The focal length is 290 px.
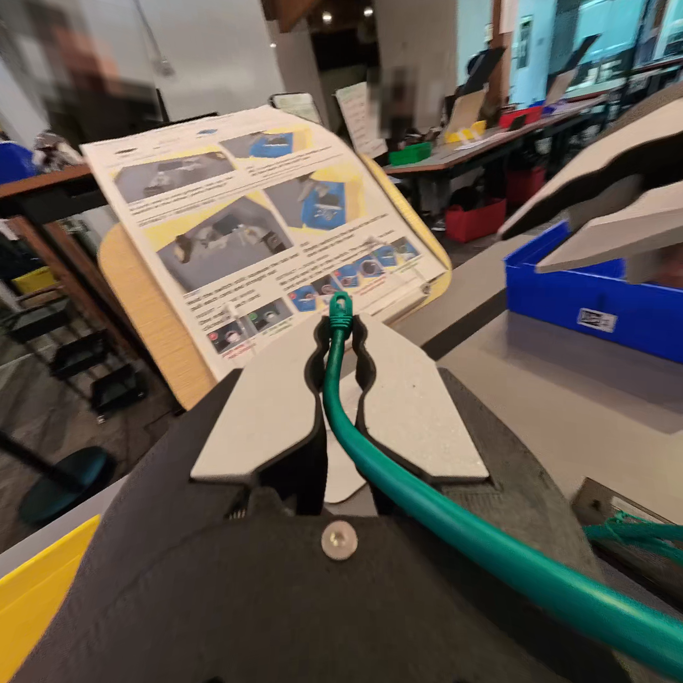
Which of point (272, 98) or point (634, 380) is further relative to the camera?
point (272, 98)

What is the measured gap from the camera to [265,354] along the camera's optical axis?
0.100 m

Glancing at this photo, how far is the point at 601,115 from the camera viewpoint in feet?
11.412

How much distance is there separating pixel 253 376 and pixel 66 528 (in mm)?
528

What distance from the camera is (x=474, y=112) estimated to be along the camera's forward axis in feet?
7.364

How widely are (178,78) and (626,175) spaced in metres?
4.698

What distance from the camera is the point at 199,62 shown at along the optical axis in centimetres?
330.0

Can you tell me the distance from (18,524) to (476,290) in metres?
2.134

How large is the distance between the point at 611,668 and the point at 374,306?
28.4 cm

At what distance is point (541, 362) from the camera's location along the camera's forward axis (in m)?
0.421

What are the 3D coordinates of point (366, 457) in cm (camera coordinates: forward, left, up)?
(6.8, -0.6, -2.8)

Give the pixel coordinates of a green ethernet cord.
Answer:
[338, 354]

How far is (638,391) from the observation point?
1.154ft

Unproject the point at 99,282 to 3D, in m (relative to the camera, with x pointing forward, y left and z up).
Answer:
(2.017, 1.707, 0.412)

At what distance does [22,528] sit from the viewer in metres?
1.300

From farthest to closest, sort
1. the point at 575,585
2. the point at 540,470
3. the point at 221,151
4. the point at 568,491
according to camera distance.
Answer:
the point at 221,151, the point at 568,491, the point at 540,470, the point at 575,585

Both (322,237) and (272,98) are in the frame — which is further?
(272,98)

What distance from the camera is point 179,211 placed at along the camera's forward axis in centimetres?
30.0
